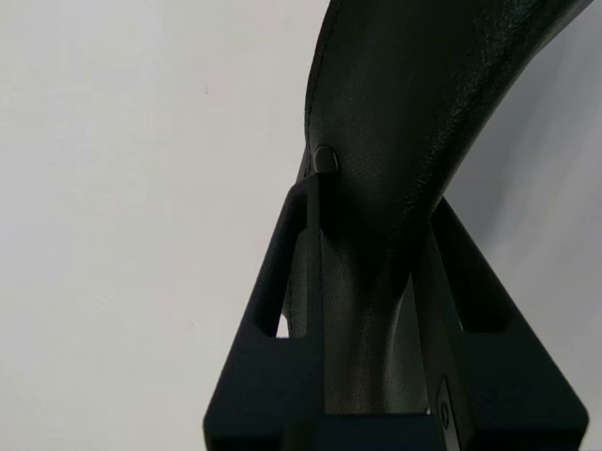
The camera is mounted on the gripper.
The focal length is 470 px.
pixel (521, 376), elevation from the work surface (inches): 5.2
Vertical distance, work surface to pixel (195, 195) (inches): 0.0
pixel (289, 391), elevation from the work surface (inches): 5.7
